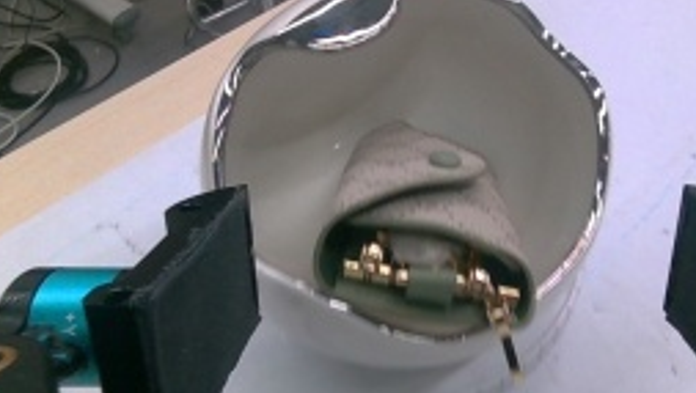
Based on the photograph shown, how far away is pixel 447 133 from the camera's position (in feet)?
0.79

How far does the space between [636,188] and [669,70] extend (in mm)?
86

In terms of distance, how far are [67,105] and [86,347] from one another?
4.544 feet

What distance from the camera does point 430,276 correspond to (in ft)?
0.52

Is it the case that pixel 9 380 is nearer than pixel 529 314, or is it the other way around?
pixel 9 380

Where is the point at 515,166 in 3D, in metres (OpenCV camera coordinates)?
(0.064, -0.012, 0.221)

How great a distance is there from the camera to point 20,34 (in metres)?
1.50

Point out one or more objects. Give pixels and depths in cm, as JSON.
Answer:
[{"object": "grey-green pouch", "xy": [425, 234], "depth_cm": 16.2}, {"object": "shiny silver cup", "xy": [537, 133], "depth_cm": 21.0}]

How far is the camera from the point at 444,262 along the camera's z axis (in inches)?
6.24

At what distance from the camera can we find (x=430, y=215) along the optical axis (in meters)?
0.16

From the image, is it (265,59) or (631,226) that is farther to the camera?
(631,226)

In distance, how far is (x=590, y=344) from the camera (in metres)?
0.23

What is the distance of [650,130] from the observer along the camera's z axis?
0.941 feet

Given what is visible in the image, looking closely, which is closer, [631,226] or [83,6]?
[631,226]

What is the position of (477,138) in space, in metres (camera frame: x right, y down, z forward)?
(0.052, -0.023, 0.233)

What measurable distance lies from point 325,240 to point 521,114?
97 millimetres

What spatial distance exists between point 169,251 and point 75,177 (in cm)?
29.5

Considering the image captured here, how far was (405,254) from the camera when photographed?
16.1 centimetres
